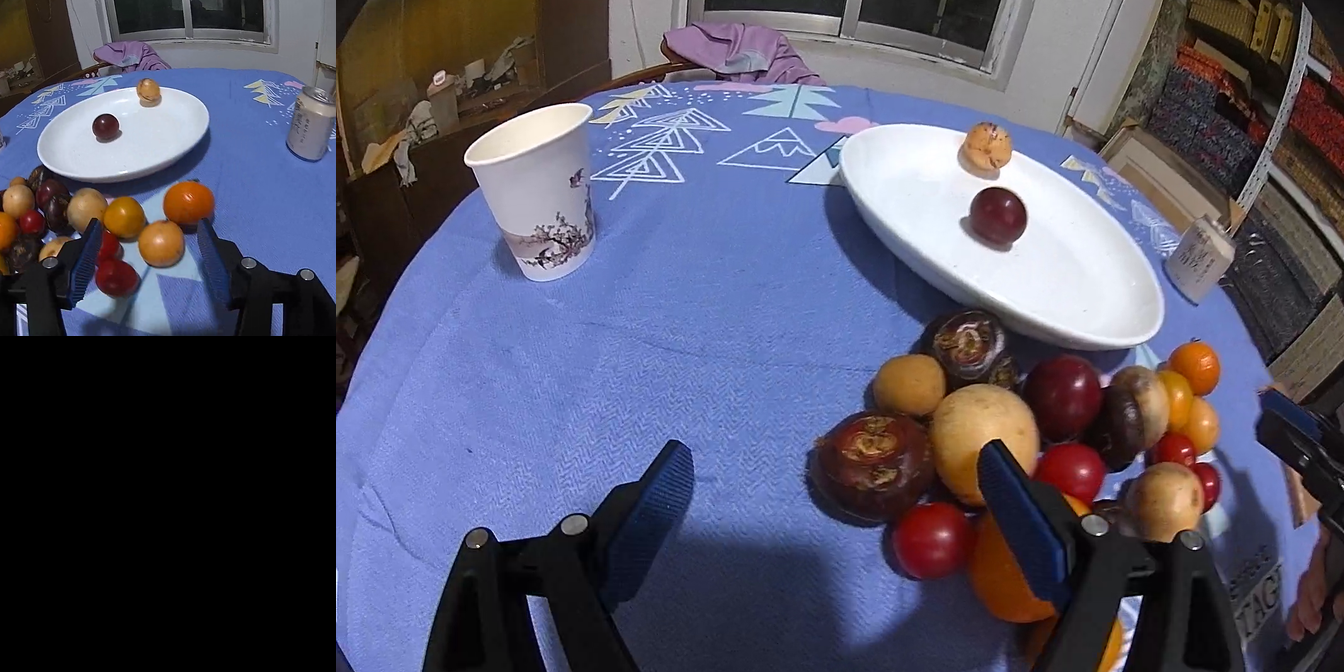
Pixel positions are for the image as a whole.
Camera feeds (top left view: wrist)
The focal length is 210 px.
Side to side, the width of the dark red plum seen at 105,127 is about 4.1 cm.
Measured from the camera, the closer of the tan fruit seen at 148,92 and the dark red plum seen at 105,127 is the dark red plum.
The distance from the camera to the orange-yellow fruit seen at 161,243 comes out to 15.5 cm.
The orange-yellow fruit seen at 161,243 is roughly 3.7 cm across.
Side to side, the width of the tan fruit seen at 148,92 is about 4.2 cm.
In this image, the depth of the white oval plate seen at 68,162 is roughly 27.6 cm.
